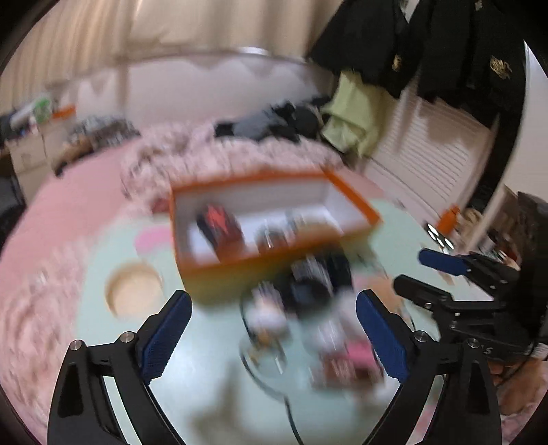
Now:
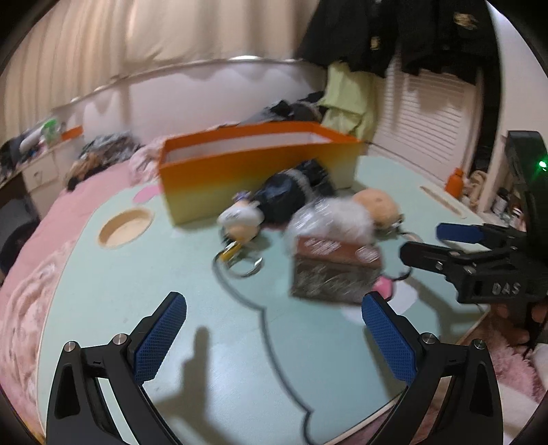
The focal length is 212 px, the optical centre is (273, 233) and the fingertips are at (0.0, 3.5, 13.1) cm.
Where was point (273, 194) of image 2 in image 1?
[297, 298]
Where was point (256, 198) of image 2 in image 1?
[276, 289]
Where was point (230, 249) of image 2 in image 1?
[257, 350]
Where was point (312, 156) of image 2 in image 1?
[334, 246]
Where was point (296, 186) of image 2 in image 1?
[318, 286]
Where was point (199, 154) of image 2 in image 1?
[210, 204]
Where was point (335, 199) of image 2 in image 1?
[352, 295]
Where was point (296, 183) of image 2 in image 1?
[319, 284]
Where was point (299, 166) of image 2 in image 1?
[320, 257]
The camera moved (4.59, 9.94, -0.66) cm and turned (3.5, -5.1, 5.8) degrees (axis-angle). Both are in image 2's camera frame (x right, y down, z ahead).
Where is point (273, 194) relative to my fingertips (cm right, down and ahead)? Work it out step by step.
Match in image 1: (297, 298)
Lens distortion: small
Corrected for the turn = (297, 298) rotated by (-3.5, 5.1, -5.8) degrees = (324, 310)
Shift in y = 310 - 194 = 116 px
Pixels from centre = 310 - 233 = 77 px
Depth = (focal length * move down - pixels from centre * move ahead) / shift = (212 * 9.94 - 77 * (-0.66)) / 116 = (2107.28 - (-50.82)) / 116 = 2158.1 / 116 = 18.6 cm
Right of the camera = (x - centre x) * depth / focal length = (273 - 273) * 18.6 / 212 = 0.0 cm
Down from the camera = (y - centre y) * depth / focal length = (194 - 233) * 18.6 / 212 = -3.4 cm
Offset = (right, down, depth) - fingertips = (0.0, -3.4, 18.6) - (0.0, 3.5, 13.1) = (0.0, -6.9, 5.5) cm
Is that point where the fingertips would close? no
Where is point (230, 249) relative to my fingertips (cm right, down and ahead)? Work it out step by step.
Match in image 1: (257, 350)
Lens distortion: too large to triangulate
Depth by eye ≈ 16.5 cm
Right of the camera ≈ -3.5 cm
Down from the camera ≈ 1.3 cm
Offset = (right, down, depth) - fingertips = (-3.5, 1.3, 16.5) - (0.0, 3.5, 13.1) = (-3.5, -2.2, 3.4) cm
Is that point where the fingertips would close? no
